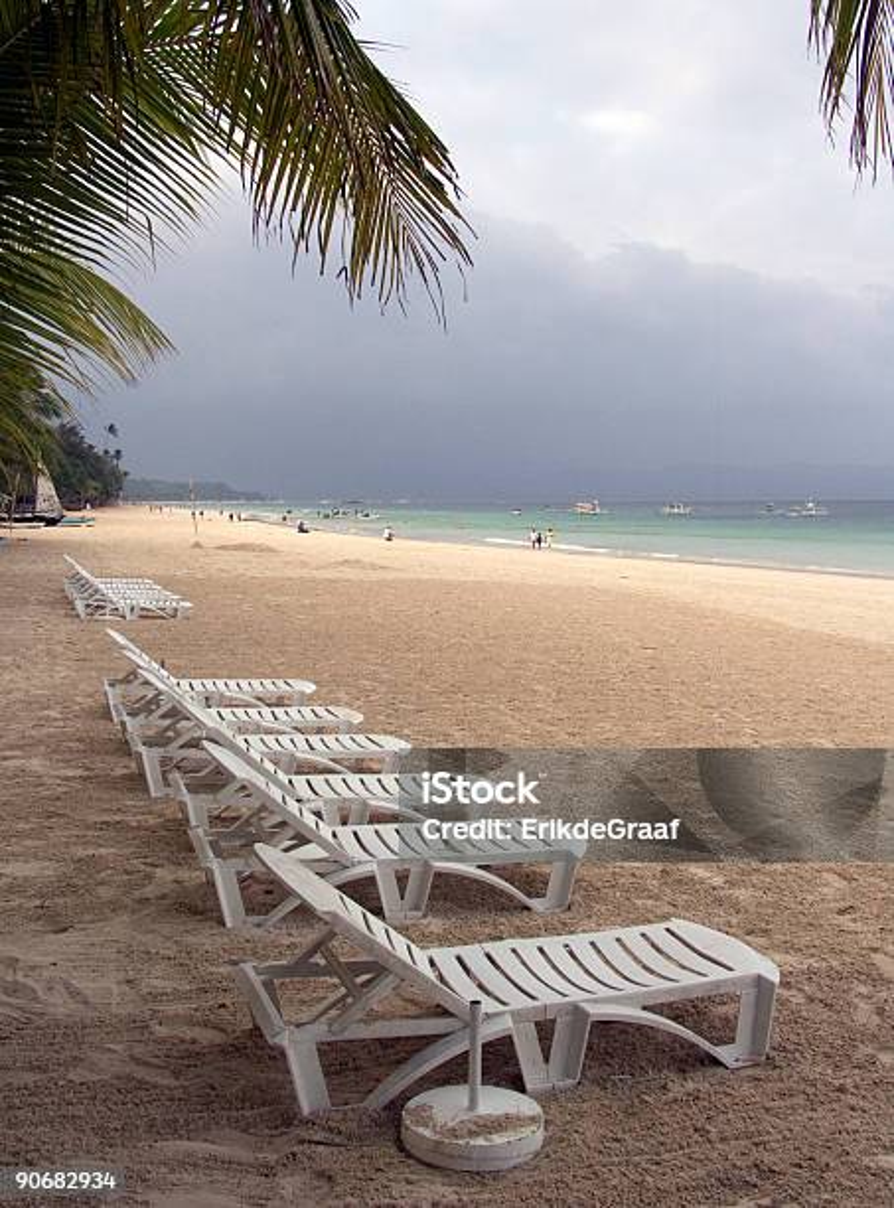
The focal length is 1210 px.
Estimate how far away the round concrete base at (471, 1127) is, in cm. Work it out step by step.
Edges: (399, 1128), (545, 1128)
True span ≈ 29.4 cm
Span in the image = 545 - 399 = 146 px
Distance from the camera = focal length * true span / span in the image = 1210 * 29.4 / 146 = 243.7 cm
